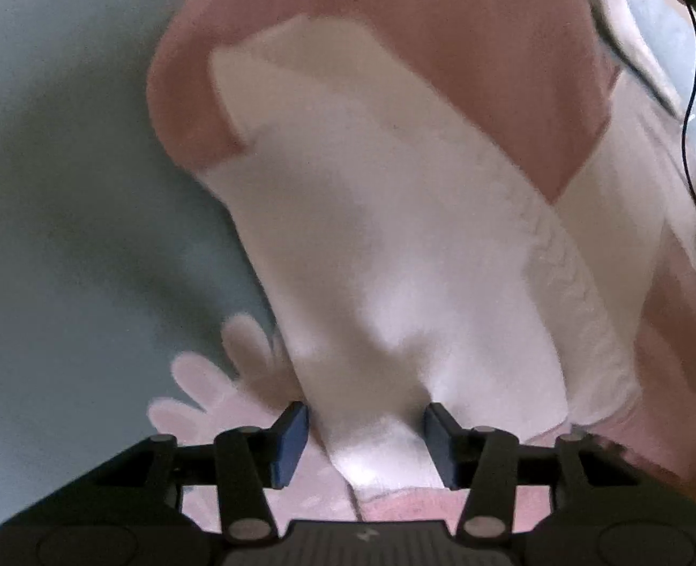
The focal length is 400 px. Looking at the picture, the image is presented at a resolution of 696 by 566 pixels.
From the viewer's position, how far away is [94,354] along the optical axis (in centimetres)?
18.0

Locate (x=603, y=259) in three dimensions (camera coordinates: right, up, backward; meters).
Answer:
(0.184, 0.021, -0.248)

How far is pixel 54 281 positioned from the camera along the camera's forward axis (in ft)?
0.600

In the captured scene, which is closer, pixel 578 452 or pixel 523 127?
pixel 578 452

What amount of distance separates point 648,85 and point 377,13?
35.9cm

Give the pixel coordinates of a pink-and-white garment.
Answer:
(404, 213)

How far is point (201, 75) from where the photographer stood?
0.213 metres

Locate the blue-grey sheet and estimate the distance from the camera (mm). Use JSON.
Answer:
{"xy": [50, 197], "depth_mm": 192}

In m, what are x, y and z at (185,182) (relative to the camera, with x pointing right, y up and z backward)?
(-0.094, 0.059, -0.213)

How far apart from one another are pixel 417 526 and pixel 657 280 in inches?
12.56

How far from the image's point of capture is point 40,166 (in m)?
0.195

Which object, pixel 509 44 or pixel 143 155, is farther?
pixel 509 44

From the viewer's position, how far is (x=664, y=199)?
11.53 inches

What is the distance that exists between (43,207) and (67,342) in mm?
87

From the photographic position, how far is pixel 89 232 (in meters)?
0.194

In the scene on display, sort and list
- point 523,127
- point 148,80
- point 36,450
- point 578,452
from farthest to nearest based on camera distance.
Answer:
1. point 523,127
2. point 148,80
3. point 36,450
4. point 578,452

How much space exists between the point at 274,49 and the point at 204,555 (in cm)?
26.6

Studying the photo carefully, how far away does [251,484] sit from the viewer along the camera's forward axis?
7.2cm

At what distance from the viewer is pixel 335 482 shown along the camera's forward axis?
17.8cm
